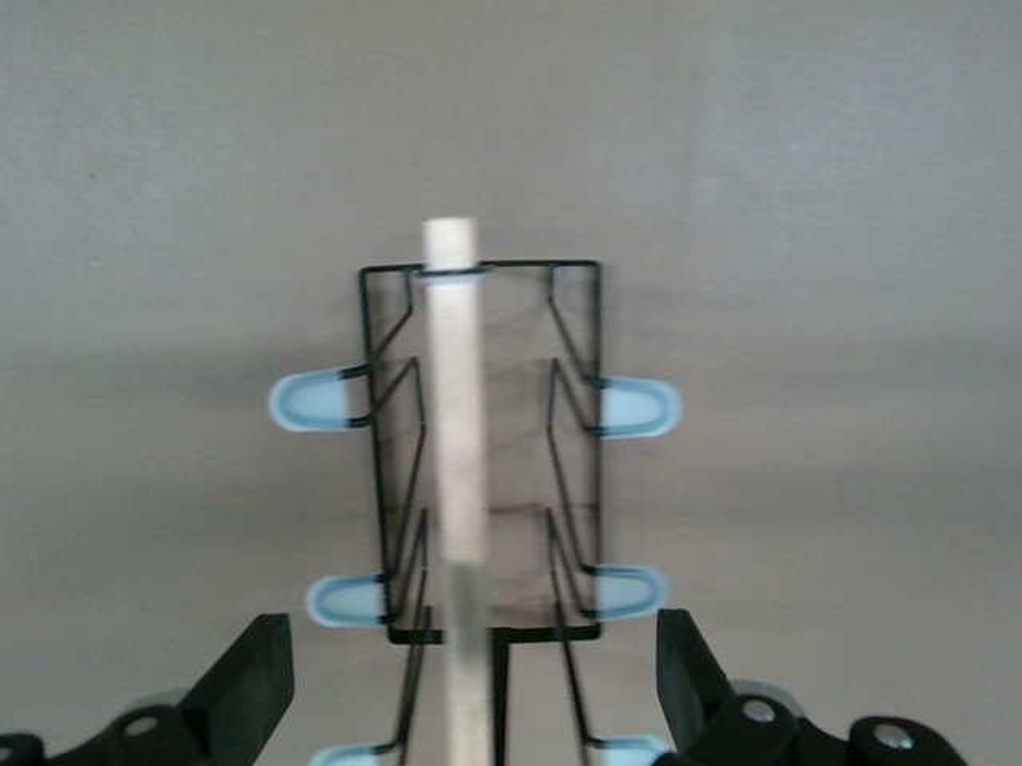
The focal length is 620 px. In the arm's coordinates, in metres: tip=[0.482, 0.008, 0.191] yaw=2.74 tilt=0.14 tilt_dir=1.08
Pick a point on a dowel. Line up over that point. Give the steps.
Dowel: pixel (457, 479)
Where the gripper would land: (502, 418)
Gap right in the image ≈ -0.013 m
Gap up in the image ≈ 0.011 m (measured parallel to the ground, though from here the point appears below the landing spot)
Image right, in the arm's axes = (cos(yaw), sin(yaw)) = (cos(2.74), sin(2.74)) = (-0.920, 0.391)
Image up, in the arm's axes = (-sin(yaw), cos(yaw)) = (-0.391, -0.920)
Move = gap right · image right + gap up · image up = -0.013 · (-0.920, 0.391) + 0.011 · (-0.391, -0.920) = (0.008, -0.015) m
Goal = tip + move = (0.482, 0.008) + (0.008, -0.015) = (0.490, -0.007) m
Length of the move = √(0.008² + (-0.015)²) = 0.017 m
Lined up before the move (within 0.02 m)? 0.017 < 0.02, so yes
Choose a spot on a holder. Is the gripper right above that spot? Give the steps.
Holder: pixel (601, 479)
Where the gripper would land: (502, 418)
Gap right in the image ≈ 0.057 m
Gap up in the image ≈ -0.038 m
Image right, in the arm's axes = (cos(yaw), sin(yaw)) = (cos(2.74), sin(2.74)) = (-0.920, 0.391)
Image up, in the arm's axes = (-sin(yaw), cos(yaw)) = (-0.391, -0.920)
Move = gap right · image right + gap up · image up = 0.057 · (-0.920, 0.391) + (-0.038) · (-0.391, -0.920) = (-0.038, 0.057) m
Goal = tip + move = (0.482, 0.008) + (-0.038, 0.057) = (0.444, 0.065) m
Length of the move = √((-0.038)² + 0.057²) = 0.069 m
Lined up (within 0.02 m)? 0.069 ≥ 0.02, so no
